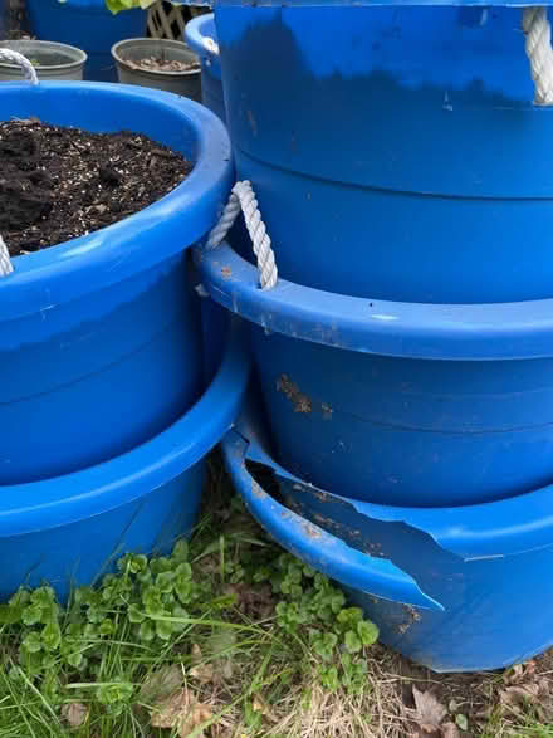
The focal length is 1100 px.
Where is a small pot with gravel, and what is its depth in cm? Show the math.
Location: (158, 66)
Edges: (112, 50), (200, 78)
Size in pixels = √((200 − 112)² + (78 − 50)²) = 92 px
Real size ≈ 23.0 cm
Distance = focal length × real size / size in pixels = 1100 × 23.0 / 92 = 275.0 cm
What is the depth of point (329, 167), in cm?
124.3
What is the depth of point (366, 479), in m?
1.451
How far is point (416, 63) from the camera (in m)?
1.159
